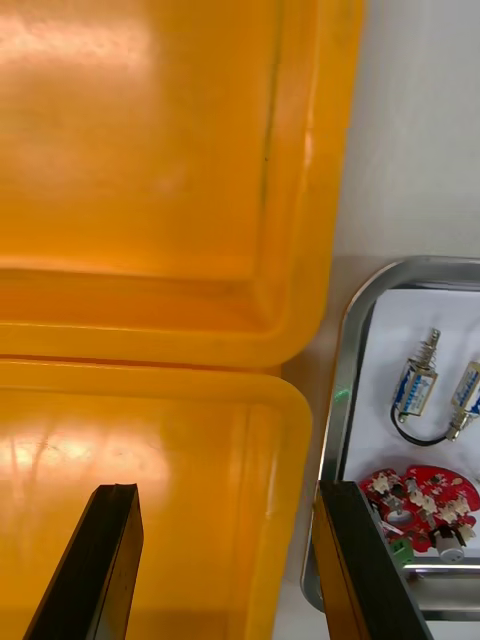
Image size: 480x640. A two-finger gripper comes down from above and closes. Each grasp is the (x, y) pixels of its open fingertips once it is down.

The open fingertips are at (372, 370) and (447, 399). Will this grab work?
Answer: Yes

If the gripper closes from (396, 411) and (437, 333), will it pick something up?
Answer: No

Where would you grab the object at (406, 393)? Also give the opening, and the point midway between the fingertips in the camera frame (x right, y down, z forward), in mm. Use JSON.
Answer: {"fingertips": [[385, 376], [435, 393]], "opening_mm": 37, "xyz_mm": [112, 46, 242]}

